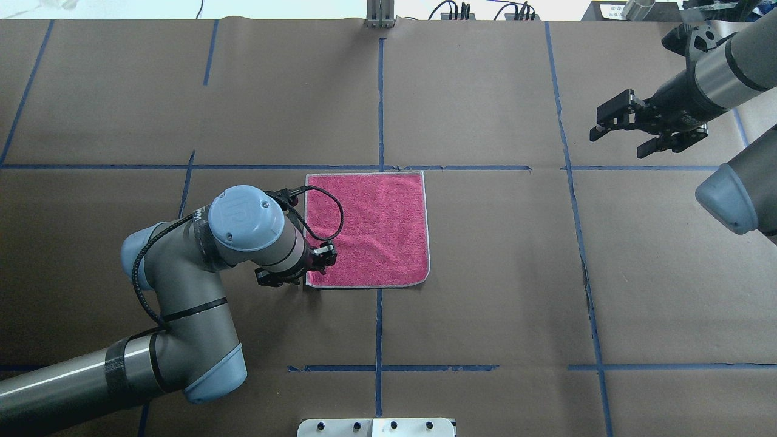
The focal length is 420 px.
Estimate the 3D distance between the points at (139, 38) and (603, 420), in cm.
127.6
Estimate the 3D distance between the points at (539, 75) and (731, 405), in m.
0.744
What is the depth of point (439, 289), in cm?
80.6
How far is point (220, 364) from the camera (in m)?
0.500
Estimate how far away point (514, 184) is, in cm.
88.8
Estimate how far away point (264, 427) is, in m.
0.721
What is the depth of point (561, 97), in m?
0.964
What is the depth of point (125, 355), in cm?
48.4
